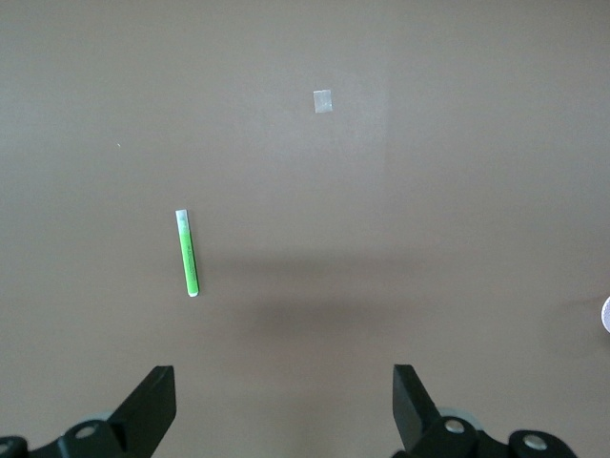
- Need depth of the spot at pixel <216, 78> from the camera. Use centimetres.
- Depth: 51.9 centimetres.
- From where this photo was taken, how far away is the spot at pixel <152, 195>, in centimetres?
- 54.8 centimetres, roughly.
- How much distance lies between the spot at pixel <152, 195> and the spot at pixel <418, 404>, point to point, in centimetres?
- Best guess: 51.9 centimetres.
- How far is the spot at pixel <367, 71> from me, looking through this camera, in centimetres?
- Its depth is about 51.0 centimetres.
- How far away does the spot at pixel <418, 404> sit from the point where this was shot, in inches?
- 4.6 inches from the camera.
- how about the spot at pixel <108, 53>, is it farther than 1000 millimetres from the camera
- No
